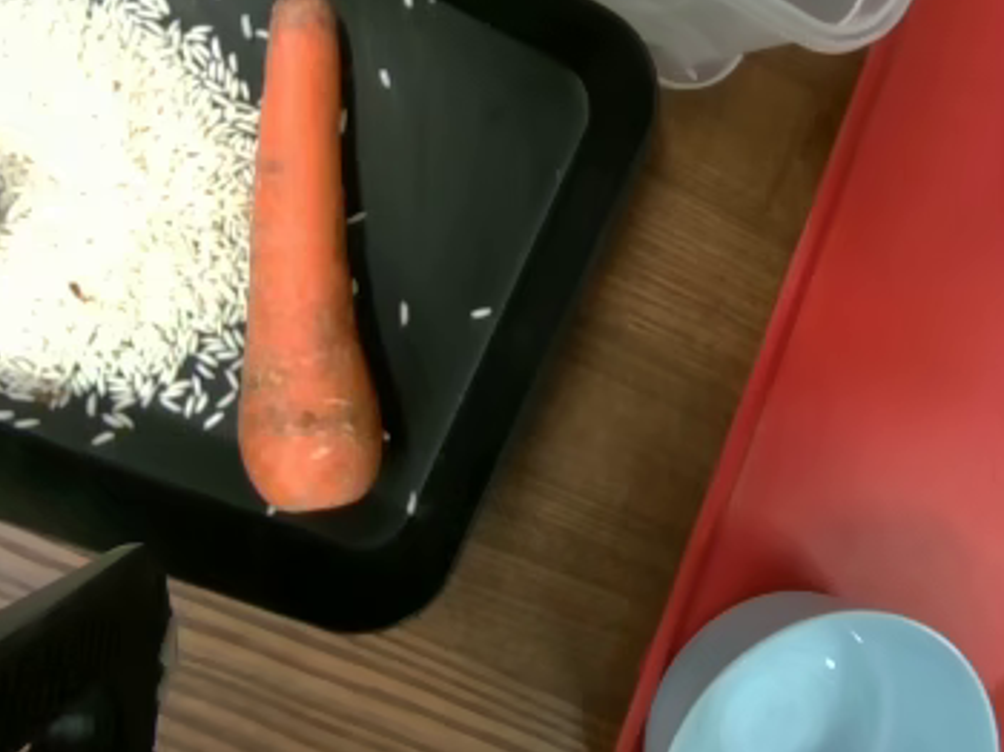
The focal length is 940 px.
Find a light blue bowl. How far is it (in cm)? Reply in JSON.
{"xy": [816, 690], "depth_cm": 33.0}
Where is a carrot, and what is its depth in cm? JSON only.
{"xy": [305, 397], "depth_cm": 24.6}
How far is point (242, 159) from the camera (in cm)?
27.1
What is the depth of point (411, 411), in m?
0.29
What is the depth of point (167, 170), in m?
0.27
